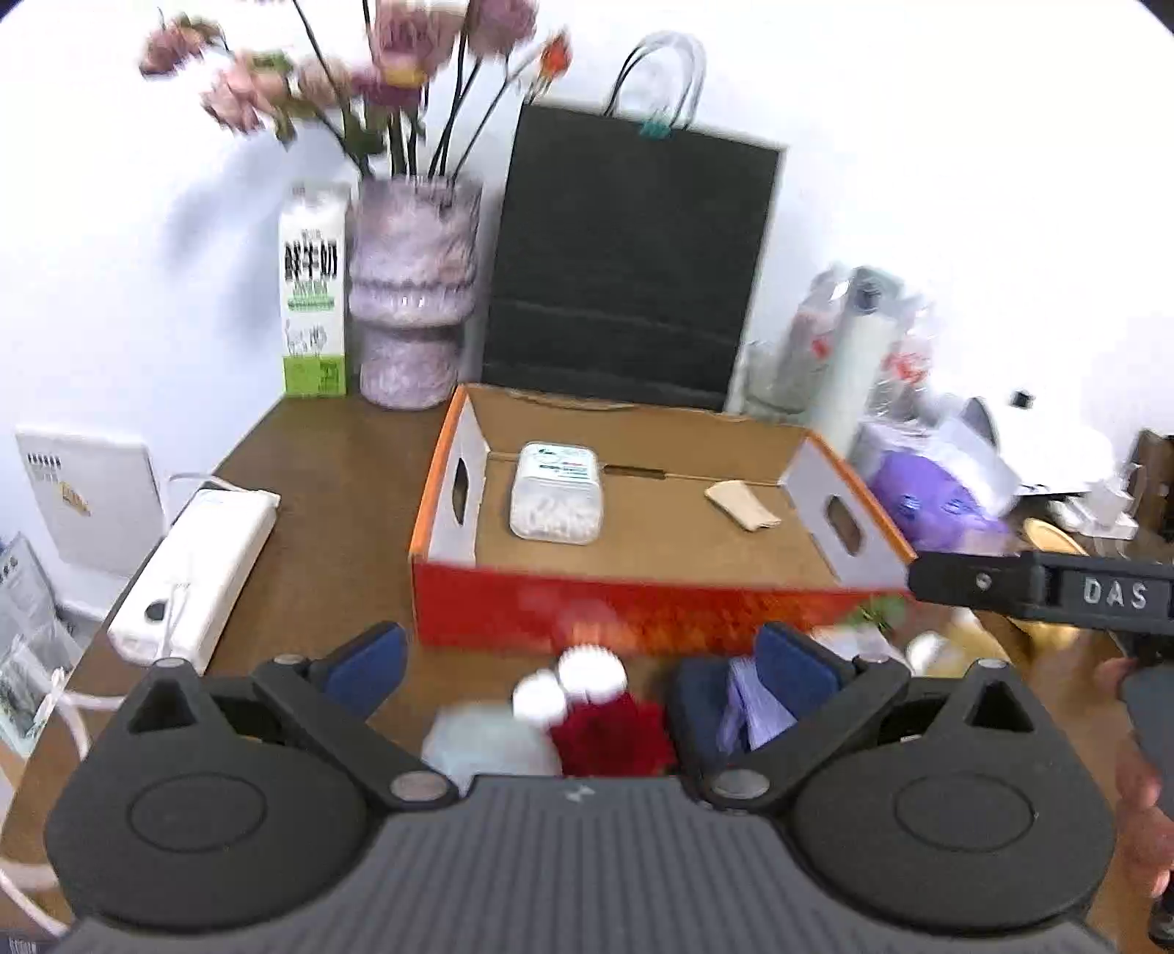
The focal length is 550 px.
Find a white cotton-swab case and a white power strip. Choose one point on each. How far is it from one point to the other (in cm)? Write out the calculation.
White cotton-swab case: pixel (556, 494), depth ≈ 39.1 cm
White power strip: pixel (195, 566), depth ≈ 27.8 cm
Offset in the image plane ≈ 22.8 cm
Depth offset = 39.1 - 27.8 = 11.3 cm
Distance = √(offset in the image plane² + depth offset²) = √(22.8² + 11.3²) = 25.4 cm
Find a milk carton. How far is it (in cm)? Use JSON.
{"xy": [312, 294], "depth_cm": 48.6}
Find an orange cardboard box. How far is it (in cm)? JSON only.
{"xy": [624, 613], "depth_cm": 29.1}
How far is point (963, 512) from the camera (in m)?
0.403
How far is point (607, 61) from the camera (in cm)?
44.8
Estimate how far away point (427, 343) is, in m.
0.520
